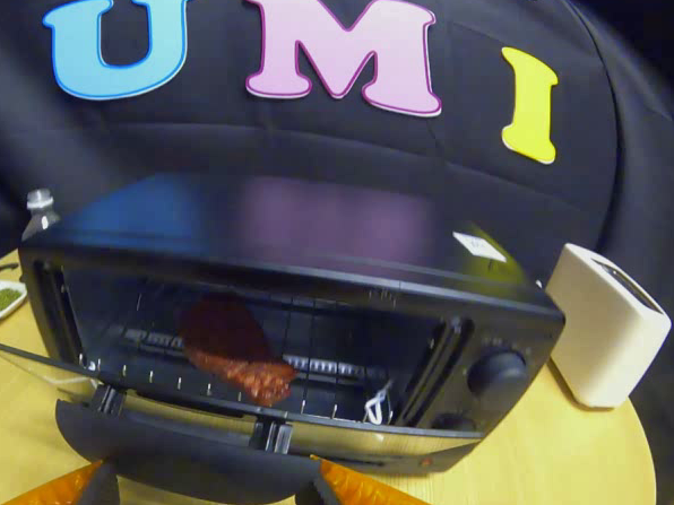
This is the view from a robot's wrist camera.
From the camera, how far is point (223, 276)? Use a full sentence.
From where the picture was taken, point (223, 276) is about 17.4 centimetres away.

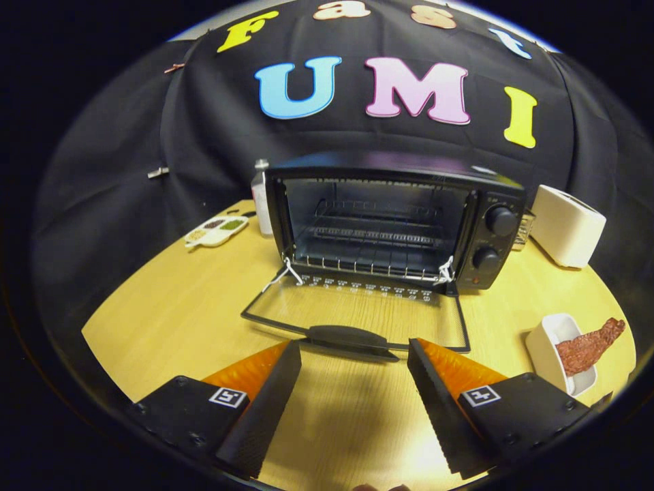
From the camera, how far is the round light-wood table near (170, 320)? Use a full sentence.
From where the picture was taken, the round light-wood table near (170, 320) is about 27.6 centimetres away.

